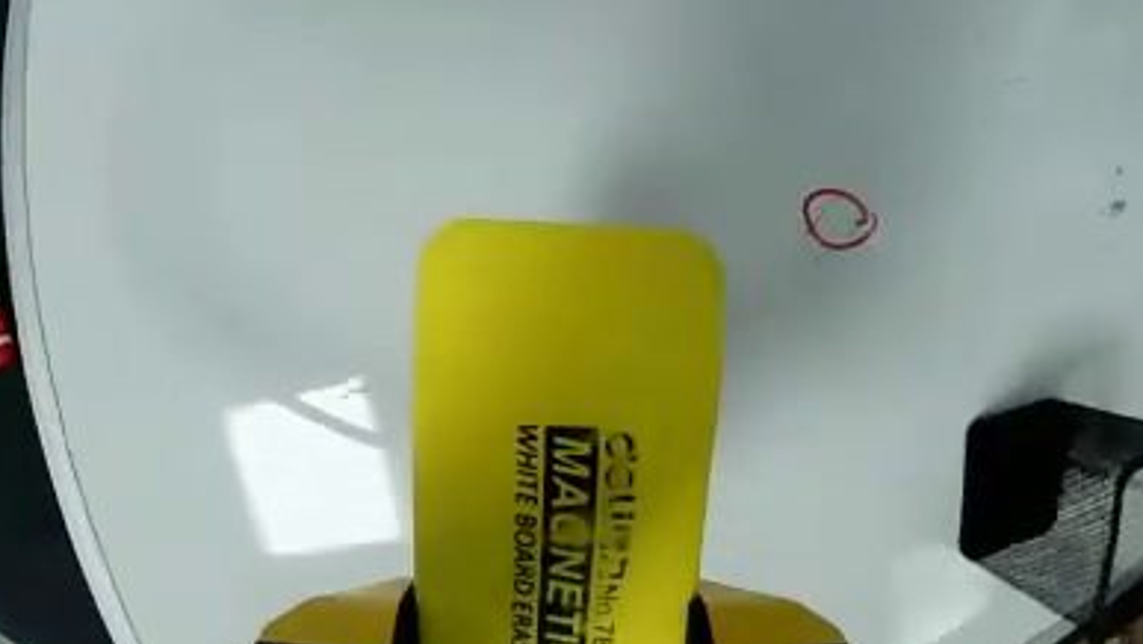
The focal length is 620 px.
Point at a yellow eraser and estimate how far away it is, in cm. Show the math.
Position in the image: (568, 358)
Endpoints: (413, 505), (705, 515)
Size in pixels = √((705 - 413)² + (515 - 505)²) = 292 px
Physical size ≈ 4.6 cm
Distance = focal length · physical size / size in pixels = 620 · 4.6 / 292 = 9.8 cm
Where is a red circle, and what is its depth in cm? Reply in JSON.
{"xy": [822, 196], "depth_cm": 22.5}
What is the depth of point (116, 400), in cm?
21.3
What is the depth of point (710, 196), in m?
0.222
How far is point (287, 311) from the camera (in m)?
0.216
